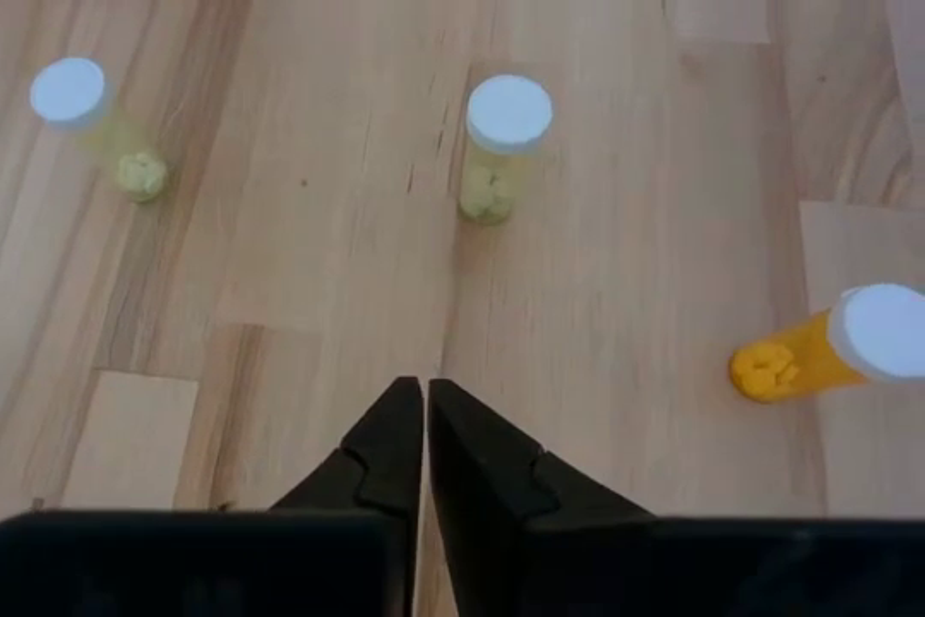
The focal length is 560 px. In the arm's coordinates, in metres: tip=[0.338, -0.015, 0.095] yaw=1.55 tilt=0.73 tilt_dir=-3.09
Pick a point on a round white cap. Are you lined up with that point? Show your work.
Round white cap: at (71, 93)
Where the gripper would land, going straight down: (427, 470)
Error right in the image ~ -0.118 m
Error up in the image ~ 0.117 m
Image right, in the arm's axes = (cos(yaw), sin(yaw)) = (cos(1.55), sin(1.55)) = (0.021, 1.000)
Image up, in the arm's axes = (-sin(yaw), cos(yaw)) = (-1.000, 0.021)
Move = error right * image right + error up * image up = -0.118 * (0.021, 1.000) + 0.117 * (-1.000, 0.021) = (-0.119, -0.116) m
Target = tip + move = (0.338, -0.015) + (-0.119, -0.116) = (0.219, -0.131) m
Length of the move = sqrt((-0.119)**2 + (-0.116)**2) = 0.166 m
Lined up (within 0.02 m)? 0.166 >= 0.02, so no
